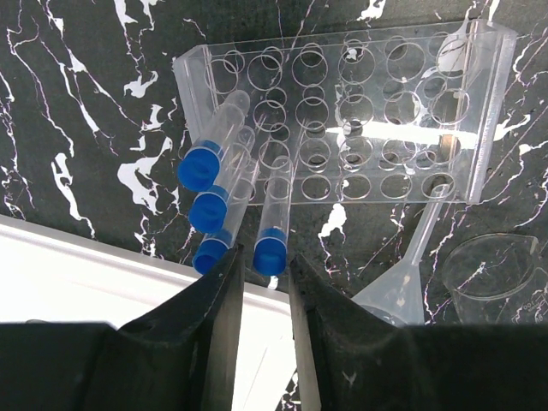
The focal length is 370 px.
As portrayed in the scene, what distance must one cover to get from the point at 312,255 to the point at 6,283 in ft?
0.797

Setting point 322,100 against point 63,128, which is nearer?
point 322,100

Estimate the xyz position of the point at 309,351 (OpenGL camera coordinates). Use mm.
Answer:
(8, -33, -83)

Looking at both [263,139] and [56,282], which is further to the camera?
[56,282]

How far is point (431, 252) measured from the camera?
23.4 cm

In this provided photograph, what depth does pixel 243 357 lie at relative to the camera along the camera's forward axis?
302 mm

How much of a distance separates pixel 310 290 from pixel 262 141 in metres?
0.118

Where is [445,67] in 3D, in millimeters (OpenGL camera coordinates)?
(80, 64, -172)

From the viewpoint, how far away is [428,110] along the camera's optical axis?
18.4 centimetres

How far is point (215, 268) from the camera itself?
0.383 ft

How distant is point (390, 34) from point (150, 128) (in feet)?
0.444

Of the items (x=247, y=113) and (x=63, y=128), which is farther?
(x=63, y=128)

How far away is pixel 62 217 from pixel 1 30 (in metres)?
0.121

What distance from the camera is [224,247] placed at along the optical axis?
0.142 m

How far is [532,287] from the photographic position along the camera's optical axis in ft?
0.725

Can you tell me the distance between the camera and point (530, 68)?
169mm

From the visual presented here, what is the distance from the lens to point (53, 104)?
0.695 feet
